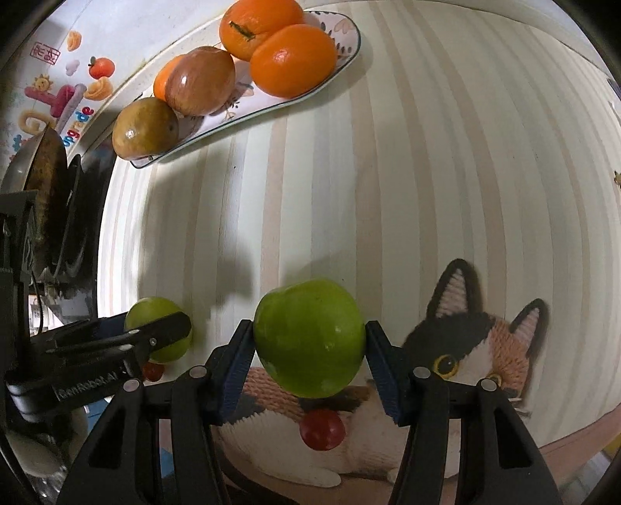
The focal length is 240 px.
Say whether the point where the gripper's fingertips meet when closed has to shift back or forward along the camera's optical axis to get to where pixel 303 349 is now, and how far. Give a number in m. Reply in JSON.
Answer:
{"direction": "back", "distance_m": 0.037}

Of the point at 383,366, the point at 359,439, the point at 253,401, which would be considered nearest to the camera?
the point at 383,366

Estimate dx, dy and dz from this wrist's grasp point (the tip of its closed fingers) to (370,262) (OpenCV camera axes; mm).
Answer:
(35, -38, 10)

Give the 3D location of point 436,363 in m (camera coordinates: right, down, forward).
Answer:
(0.077, 0.059, 0.121)

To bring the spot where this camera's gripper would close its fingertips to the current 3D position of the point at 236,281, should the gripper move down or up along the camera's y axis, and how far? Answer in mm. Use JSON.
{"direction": "up", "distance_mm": 25}

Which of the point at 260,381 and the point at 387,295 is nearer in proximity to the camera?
the point at 387,295

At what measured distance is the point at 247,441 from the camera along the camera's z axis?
158 mm

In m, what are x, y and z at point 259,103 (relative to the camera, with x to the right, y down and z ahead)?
(-0.040, -0.132, 0.163)

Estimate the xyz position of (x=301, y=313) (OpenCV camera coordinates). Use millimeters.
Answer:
(-3, 19, 95)

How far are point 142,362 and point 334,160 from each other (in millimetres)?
174

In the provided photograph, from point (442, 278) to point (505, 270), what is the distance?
0.045 metres

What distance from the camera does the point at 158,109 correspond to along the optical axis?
14.0 centimetres

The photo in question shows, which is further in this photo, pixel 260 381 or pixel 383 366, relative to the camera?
pixel 260 381

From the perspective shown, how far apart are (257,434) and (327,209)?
0.180 metres

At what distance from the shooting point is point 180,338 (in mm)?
148

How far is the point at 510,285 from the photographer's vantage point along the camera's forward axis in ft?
0.357

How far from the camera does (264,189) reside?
0.544ft

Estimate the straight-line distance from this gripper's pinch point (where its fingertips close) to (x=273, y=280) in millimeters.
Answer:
46

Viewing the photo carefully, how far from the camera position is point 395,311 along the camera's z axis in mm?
132

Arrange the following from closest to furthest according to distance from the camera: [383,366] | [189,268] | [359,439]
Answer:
[383,366], [359,439], [189,268]

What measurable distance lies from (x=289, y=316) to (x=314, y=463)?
0.460 ft

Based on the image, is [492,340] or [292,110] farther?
[292,110]

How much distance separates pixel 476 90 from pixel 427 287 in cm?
16.4

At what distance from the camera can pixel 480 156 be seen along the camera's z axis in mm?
118

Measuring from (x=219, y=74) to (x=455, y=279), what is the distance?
0.228m

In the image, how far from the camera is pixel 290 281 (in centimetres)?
15.5

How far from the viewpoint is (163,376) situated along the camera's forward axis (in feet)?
0.632
